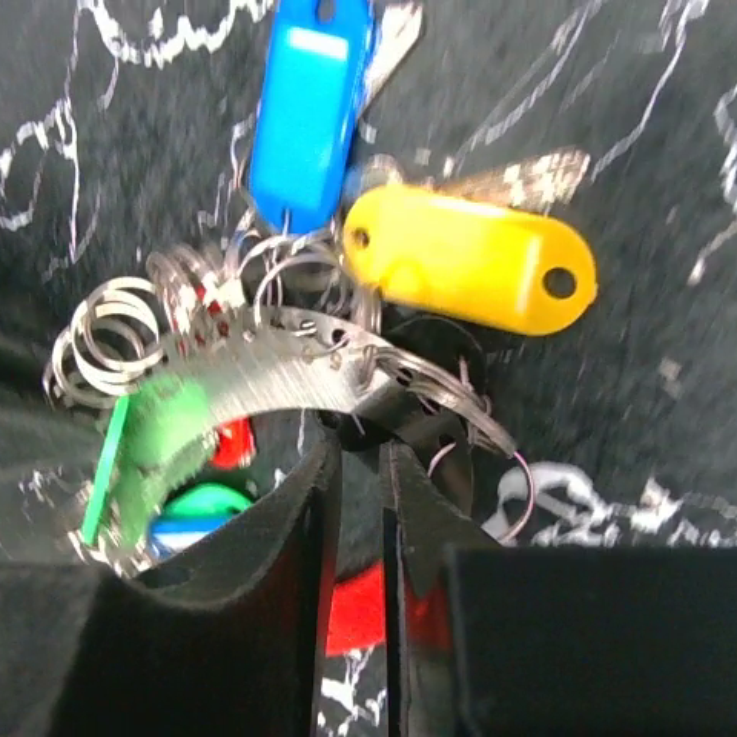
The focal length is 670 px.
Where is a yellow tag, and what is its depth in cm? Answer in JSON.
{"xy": [489, 264], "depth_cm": 11.9}
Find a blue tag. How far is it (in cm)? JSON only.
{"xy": [312, 95], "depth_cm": 12.4}
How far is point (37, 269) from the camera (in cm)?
19.1
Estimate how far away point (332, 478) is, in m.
0.129
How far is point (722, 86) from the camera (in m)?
0.099
